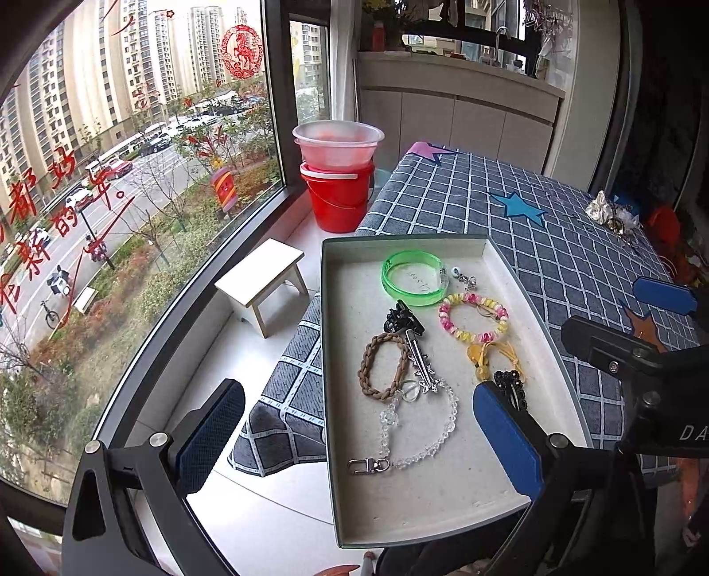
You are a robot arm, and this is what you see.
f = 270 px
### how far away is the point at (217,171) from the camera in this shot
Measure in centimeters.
80.9 cm

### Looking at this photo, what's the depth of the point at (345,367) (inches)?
9.3 in

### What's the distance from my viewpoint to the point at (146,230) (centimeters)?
60.0 cm

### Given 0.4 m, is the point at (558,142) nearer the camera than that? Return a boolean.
false

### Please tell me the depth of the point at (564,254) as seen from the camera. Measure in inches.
13.8 in

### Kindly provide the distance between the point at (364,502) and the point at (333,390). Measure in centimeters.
9.6 cm

